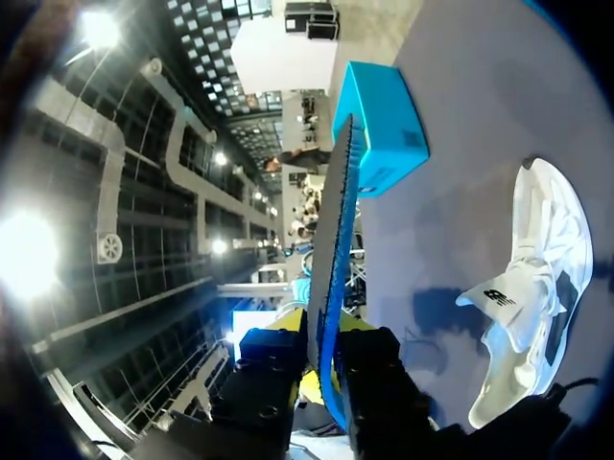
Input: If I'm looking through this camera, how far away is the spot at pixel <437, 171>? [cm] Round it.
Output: about 35 centimetres
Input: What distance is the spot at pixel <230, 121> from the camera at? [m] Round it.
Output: about 6.68 metres
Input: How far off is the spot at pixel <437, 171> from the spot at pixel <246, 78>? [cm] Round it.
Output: about 612 centimetres
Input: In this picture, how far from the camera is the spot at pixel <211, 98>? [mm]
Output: about 5380 millimetres
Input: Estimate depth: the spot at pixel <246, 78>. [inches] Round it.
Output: about 161 inches
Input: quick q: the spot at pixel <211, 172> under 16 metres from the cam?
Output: yes
